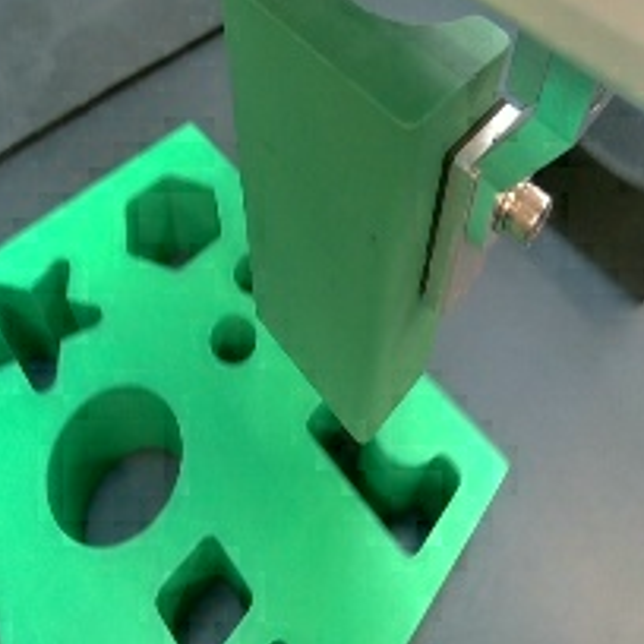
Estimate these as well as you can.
The point at 33,190 or the point at 418,351: which one is farther away from the camera?
point at 33,190
Give me the range from the camera to the point at 595,339. Use centimeters.
31.1
The point at 254,554 is how far from the camera? Use centimeters.
19.0
How far is the point at 595,339 from the point at 254,554? Use centimeters.
24.1
The point at 636,137 — depth? Use centimeters.
37.1
